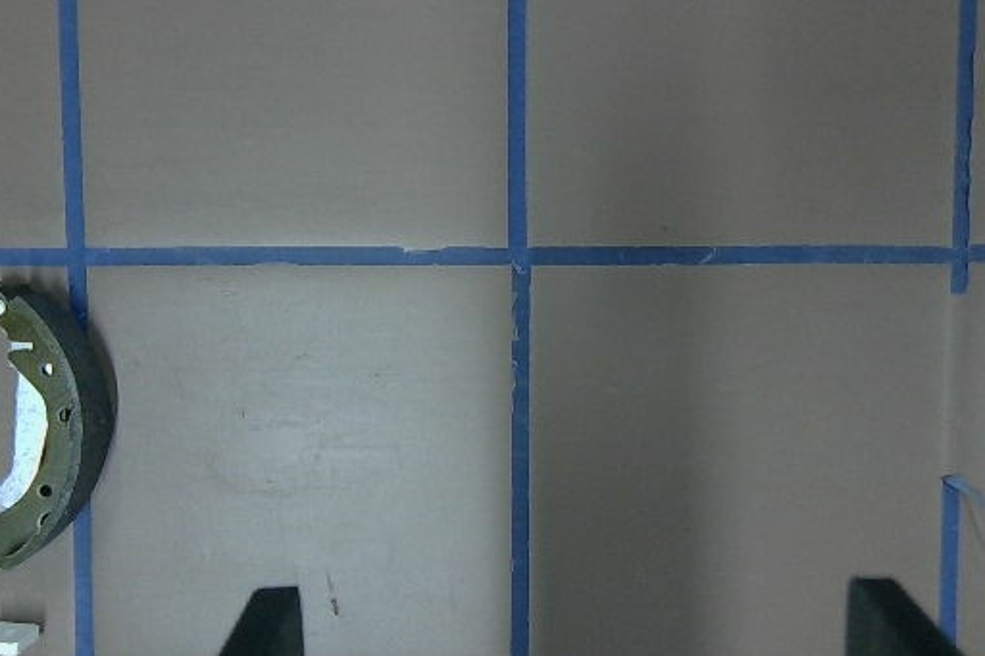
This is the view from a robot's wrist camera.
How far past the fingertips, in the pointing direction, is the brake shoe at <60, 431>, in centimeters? 30.4 centimeters
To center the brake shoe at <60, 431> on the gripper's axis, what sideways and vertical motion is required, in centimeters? left: 24.6 centimeters and down: 5.6 centimeters
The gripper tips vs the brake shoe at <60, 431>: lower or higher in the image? lower
